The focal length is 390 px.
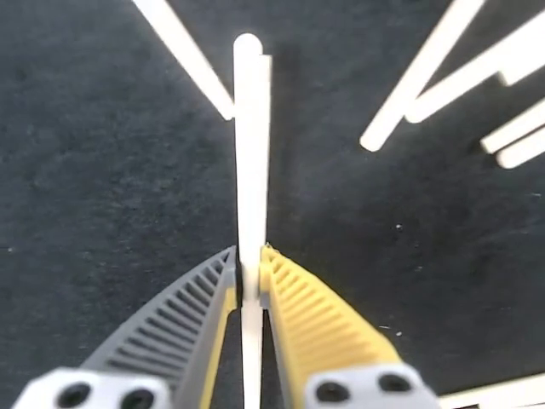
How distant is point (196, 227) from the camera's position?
0.417ft

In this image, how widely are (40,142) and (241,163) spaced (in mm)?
60

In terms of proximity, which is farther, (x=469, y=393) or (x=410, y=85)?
(x=469, y=393)

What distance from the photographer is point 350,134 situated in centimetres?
11.1

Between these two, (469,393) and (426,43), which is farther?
(469,393)

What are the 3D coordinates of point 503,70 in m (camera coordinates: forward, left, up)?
(0.100, -0.062, 0.033)

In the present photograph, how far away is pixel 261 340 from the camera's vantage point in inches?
5.46

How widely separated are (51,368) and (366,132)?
0.16 meters

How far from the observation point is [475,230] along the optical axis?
0.12 m

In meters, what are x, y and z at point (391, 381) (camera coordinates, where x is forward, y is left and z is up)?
(0.075, -0.025, -0.035)

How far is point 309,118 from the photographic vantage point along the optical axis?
0.11 m

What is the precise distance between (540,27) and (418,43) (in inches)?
1.17

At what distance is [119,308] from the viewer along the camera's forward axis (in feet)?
0.47

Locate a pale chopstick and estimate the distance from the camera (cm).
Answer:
[252, 152], 10.7 cm

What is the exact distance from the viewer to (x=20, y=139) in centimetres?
11.4

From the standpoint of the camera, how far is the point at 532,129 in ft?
0.36

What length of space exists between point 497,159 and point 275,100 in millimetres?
67
